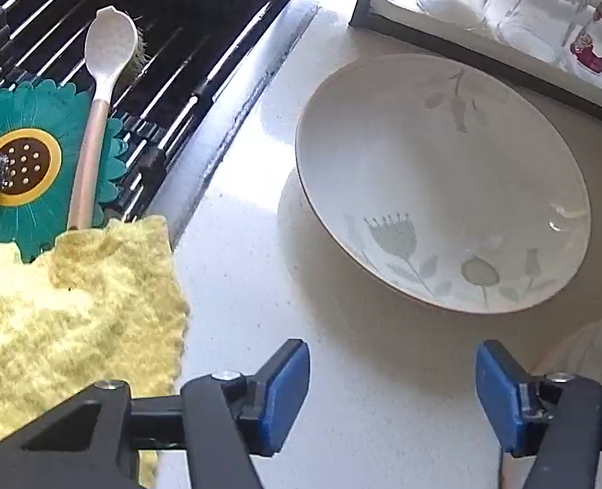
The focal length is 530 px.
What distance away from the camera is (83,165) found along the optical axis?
0.36 m

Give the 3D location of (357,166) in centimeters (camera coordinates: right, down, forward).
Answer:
(3.3, -4.6, 31.6)

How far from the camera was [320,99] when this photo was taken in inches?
11.82

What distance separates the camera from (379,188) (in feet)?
1.03

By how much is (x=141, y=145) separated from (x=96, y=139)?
0.137 feet

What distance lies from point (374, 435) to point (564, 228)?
0.550ft

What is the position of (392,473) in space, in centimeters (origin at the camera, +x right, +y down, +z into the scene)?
(4.0, 11.0, 23.7)

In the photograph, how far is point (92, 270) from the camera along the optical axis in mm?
277

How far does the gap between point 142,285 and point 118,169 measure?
15.5 cm

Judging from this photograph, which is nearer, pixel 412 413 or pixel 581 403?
pixel 581 403

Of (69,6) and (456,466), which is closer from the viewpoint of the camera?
(456,466)

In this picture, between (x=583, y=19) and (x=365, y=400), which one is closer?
(x=365, y=400)

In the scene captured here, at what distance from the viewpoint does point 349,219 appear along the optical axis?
294 millimetres

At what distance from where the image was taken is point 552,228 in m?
0.30

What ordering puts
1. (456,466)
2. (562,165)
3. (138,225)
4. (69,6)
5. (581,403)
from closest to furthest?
(581,403), (456,466), (138,225), (562,165), (69,6)

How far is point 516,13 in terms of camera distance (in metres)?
0.41

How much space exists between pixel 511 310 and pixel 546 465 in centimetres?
19.9

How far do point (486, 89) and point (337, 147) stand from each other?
119 mm

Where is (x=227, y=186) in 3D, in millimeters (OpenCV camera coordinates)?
(-42, -33, 303)

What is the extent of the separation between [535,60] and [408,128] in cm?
13.8

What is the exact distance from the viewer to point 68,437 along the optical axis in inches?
3.37

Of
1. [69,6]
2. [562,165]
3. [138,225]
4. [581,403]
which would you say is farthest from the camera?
[69,6]

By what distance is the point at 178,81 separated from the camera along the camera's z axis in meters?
0.44
